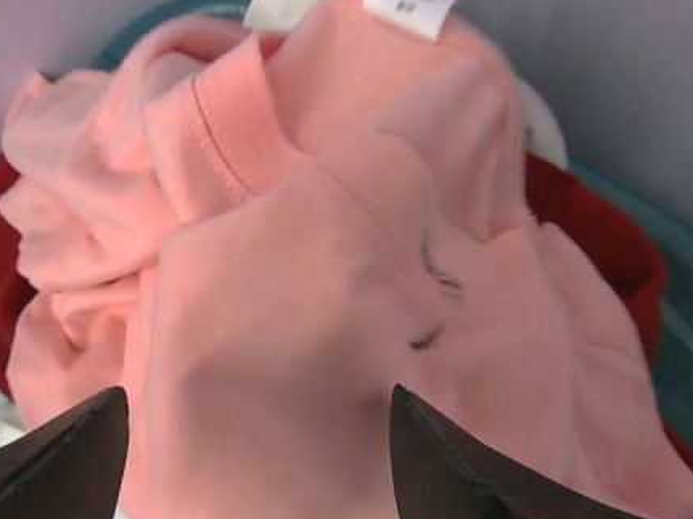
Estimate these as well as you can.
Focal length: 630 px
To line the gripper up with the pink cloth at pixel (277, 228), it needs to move 5mm to the right.
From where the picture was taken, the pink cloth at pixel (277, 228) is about 159mm away.
